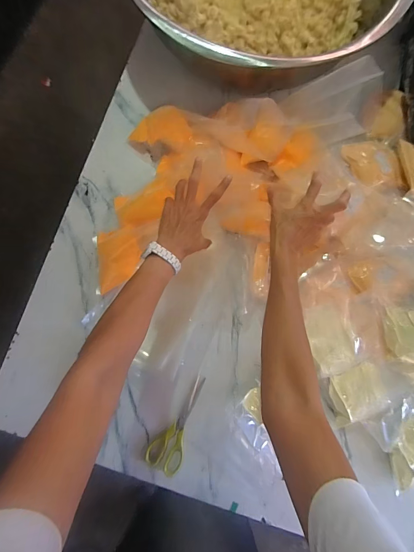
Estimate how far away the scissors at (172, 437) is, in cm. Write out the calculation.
Opposite edges: (198, 376), (169, 477)
Physical span across the view ≈ 19.7 cm
Span in pixels = sqrt((198 - 169)^2 + (477 - 376)^2) = 105 px
Focal length ≈ 300 px
Distance = focal length * physical span / span in pixels = 300 * 19.7 / 105 = 56.3 cm
